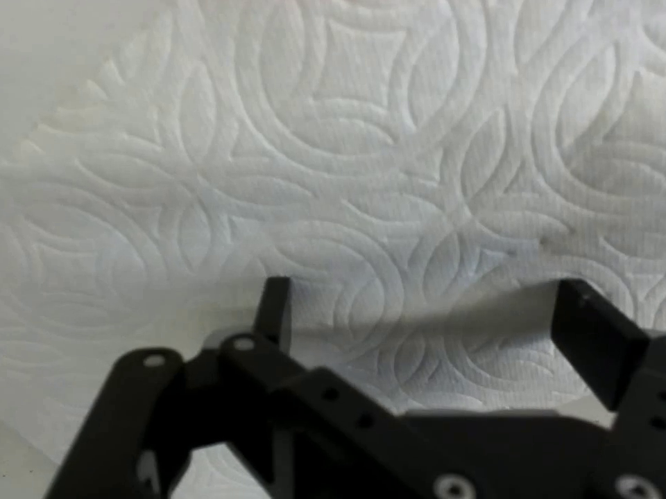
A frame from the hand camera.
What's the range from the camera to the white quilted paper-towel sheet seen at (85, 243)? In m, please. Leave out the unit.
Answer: 0.158
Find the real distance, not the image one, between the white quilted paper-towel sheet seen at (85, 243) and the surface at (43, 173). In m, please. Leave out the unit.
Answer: 0.025
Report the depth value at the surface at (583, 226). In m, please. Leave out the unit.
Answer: 0.147
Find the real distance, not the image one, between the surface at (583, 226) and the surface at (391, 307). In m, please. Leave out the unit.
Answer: 0.061
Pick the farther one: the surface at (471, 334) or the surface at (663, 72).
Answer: surface at (471, 334)
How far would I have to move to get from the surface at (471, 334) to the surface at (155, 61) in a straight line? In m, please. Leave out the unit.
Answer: 0.125
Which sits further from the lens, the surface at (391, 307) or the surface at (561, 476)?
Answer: surface at (391, 307)
